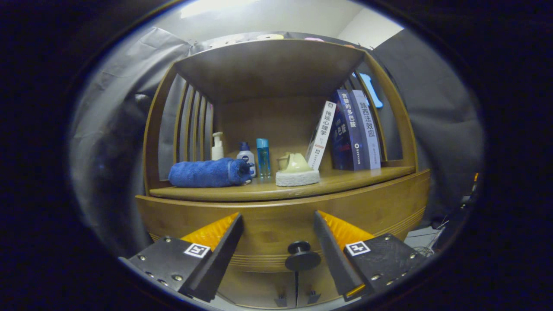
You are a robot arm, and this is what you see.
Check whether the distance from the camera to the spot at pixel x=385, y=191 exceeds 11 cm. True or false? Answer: true
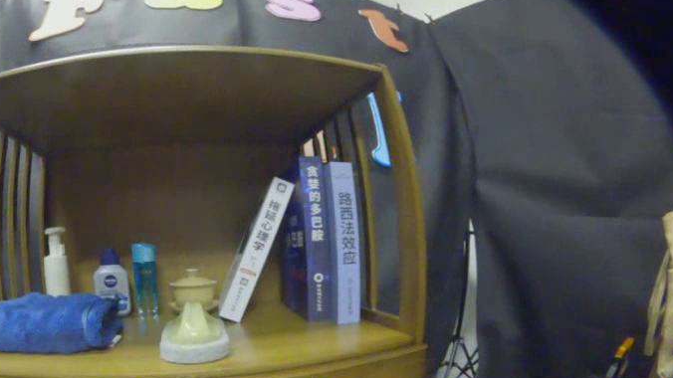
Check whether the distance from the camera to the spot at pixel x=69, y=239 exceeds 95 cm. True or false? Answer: false
